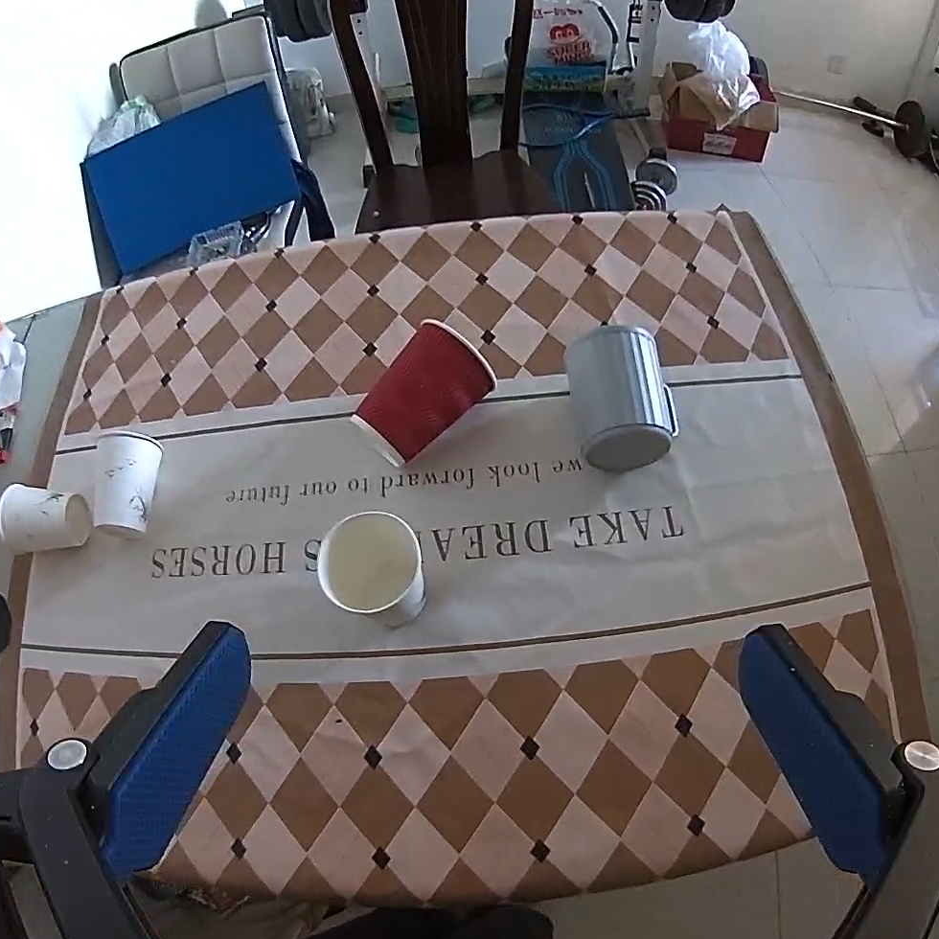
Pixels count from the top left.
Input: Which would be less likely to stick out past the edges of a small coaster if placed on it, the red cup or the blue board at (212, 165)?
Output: the red cup
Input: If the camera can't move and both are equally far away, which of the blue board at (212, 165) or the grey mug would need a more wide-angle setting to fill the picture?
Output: the blue board
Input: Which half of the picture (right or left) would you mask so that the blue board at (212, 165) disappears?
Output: left
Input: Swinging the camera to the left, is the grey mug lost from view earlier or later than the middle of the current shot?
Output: earlier
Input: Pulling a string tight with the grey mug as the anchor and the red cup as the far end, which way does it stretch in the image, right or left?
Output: left
